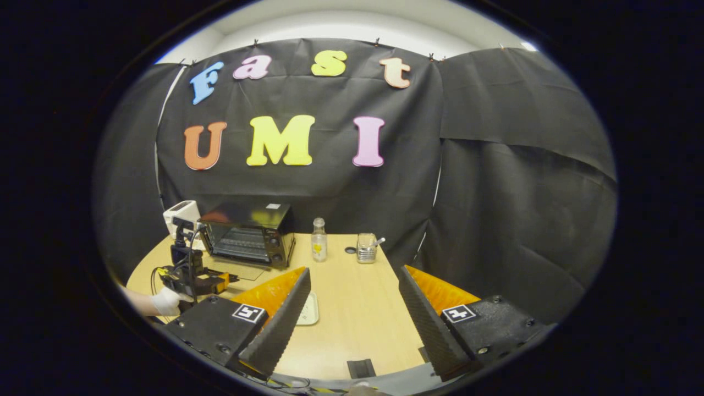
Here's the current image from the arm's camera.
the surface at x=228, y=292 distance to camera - 0.391 metres
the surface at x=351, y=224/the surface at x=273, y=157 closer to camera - The surface at x=273, y=157
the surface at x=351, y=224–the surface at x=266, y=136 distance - 0.719 metres
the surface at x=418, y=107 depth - 0.865 metres
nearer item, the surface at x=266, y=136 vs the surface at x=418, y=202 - The surface at x=266, y=136
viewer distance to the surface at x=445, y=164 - 0.920 metres
